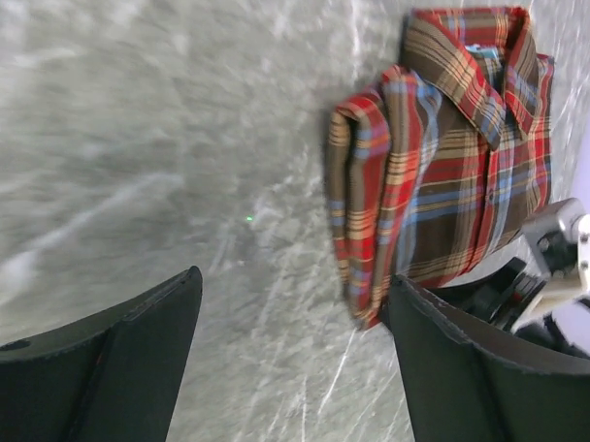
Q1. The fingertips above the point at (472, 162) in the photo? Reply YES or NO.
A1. NO

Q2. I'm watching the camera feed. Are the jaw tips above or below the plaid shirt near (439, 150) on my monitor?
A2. below

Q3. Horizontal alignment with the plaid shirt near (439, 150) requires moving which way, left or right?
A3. right

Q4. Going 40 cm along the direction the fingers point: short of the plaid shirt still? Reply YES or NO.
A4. NO

